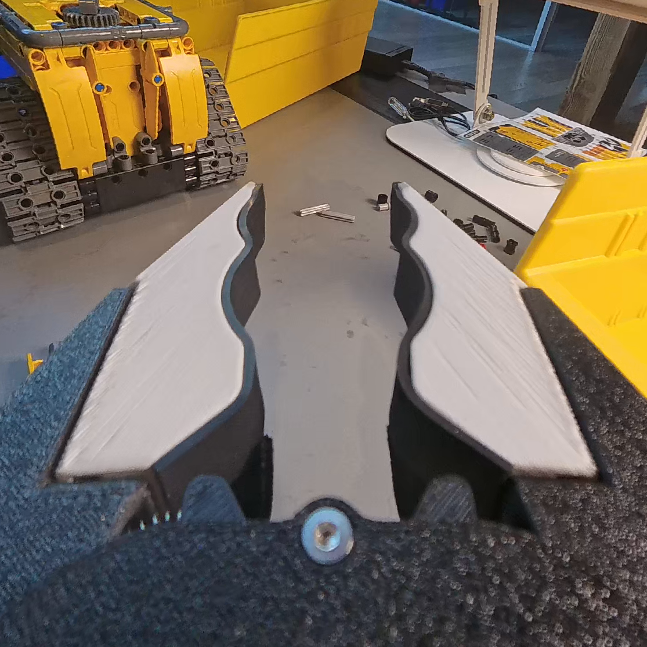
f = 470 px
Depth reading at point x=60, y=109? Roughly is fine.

22 centimeters

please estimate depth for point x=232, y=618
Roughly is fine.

5 centimeters

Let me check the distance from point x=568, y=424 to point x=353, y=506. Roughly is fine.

13 centimeters

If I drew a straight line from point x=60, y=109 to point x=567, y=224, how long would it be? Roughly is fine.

25 centimeters

